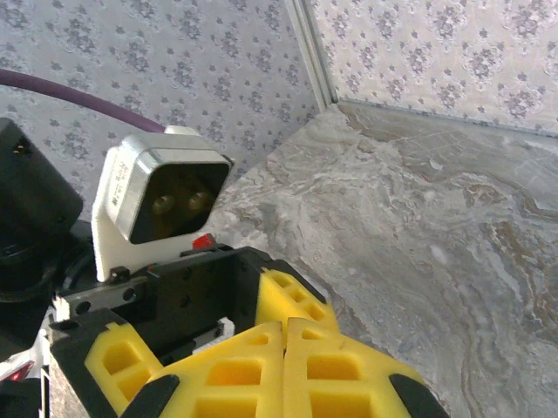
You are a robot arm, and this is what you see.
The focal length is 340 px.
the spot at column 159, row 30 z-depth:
58.0 cm
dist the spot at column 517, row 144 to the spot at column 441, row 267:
25.3 cm
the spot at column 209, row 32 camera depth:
63.3 cm
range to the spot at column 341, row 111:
77.5 cm
